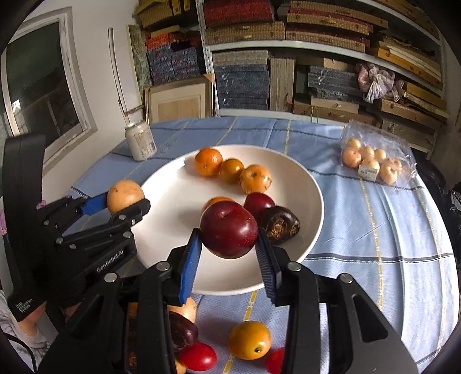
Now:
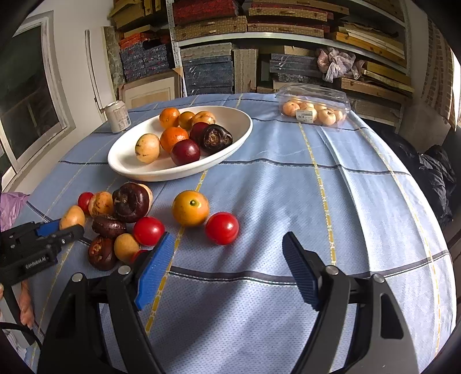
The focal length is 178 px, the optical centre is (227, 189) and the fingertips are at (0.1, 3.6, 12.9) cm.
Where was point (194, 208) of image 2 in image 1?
[258, 354]
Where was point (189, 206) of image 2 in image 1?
[253, 352]
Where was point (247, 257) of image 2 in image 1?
out of view
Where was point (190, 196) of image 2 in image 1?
[254, 342]
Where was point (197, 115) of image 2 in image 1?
[248, 171]
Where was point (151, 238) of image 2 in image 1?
[203, 368]
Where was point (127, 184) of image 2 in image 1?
[171, 321]
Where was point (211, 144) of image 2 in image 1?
[274, 237]
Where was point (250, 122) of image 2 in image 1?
[319, 198]
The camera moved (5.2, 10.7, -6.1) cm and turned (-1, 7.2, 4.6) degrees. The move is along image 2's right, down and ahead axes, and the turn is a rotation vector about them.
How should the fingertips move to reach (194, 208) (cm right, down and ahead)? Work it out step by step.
In image 1: (258, 354)
Lens distortion: too large to triangulate
Estimated depth ≈ 15.8 cm
Right of the camera = (x − centre x) × depth / focal length = (194 − 227) × 15.8 / 178 = -2.9 cm
Down from the camera = (y − centre y) × depth / focal length = (208 − 189) × 15.8 / 178 = 1.7 cm
From the fingertips = (right, down, depth) − fingertips = (-2.9, 1.7, 15.8) − (0.1, 3.6, 12.9) = (-3.0, -1.9, 2.9) cm
If I closed now, would that point be between the fingertips? no
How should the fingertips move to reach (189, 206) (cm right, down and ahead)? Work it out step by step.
In image 1: (253, 352)
Lens distortion: too large to triangulate
Estimated depth ≈ 15.8 cm
Right of the camera = (x − centre x) × depth / focal length = (189 − 227) × 15.8 / 178 = -3.4 cm
Down from the camera = (y − centre y) × depth / focal length = (206 − 189) × 15.8 / 178 = 1.5 cm
From the fingertips = (right, down, depth) − fingertips = (-3.4, 1.5, 15.8) − (0.1, 3.6, 12.9) = (-3.5, -2.1, 2.9) cm
If I closed now, would that point be between the fingertips? no
